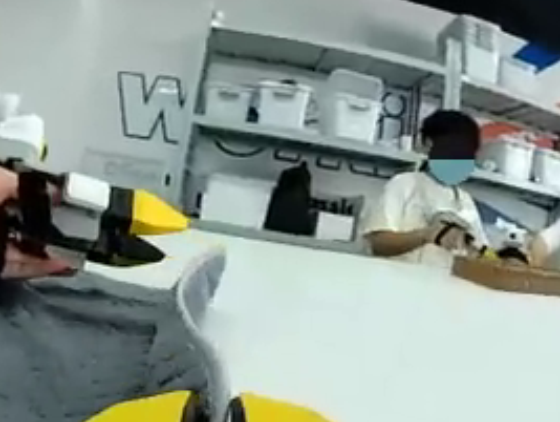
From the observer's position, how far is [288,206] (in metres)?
2.673

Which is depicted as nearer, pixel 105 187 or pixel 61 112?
pixel 105 187

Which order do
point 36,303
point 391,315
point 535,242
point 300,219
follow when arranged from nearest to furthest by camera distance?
point 36,303
point 391,315
point 535,242
point 300,219

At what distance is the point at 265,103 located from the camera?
2354 millimetres

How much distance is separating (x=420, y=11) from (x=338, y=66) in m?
1.035

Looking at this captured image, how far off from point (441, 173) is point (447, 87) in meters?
1.080

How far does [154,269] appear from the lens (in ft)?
1.797

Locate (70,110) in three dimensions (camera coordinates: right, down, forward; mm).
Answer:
(-1339, -654, 2581)

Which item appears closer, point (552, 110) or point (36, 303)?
point (36, 303)

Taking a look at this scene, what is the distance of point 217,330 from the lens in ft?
1.137

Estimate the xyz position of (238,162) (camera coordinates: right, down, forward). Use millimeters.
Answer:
(-278, -322, 2953)

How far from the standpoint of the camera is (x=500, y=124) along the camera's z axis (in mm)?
3091

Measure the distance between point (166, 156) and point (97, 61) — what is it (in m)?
0.846

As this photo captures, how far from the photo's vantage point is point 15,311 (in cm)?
26.0

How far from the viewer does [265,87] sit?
2338mm

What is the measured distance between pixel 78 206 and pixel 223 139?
8.854 feet

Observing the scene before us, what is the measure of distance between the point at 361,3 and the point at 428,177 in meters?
1.984

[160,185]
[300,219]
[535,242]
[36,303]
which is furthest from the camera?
[300,219]

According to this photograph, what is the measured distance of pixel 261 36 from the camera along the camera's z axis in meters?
2.416

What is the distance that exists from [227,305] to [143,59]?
279.7cm

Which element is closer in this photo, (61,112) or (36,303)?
(36,303)

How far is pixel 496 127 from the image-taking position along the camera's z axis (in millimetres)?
3087

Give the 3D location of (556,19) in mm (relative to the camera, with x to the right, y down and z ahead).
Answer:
(2311, -1460, 2827)
